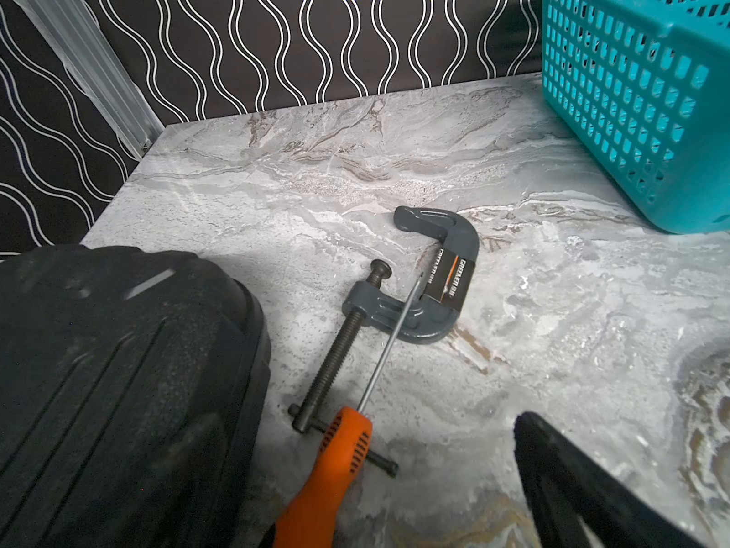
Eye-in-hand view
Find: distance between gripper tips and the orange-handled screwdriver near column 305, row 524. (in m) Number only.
0.047
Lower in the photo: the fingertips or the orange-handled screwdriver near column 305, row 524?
the orange-handled screwdriver near column 305, row 524
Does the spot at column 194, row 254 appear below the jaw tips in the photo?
no
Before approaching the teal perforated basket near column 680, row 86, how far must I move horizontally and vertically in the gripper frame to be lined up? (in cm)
14.7 right, then 9.1 up
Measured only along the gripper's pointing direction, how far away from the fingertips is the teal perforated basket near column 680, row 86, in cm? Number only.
10.2
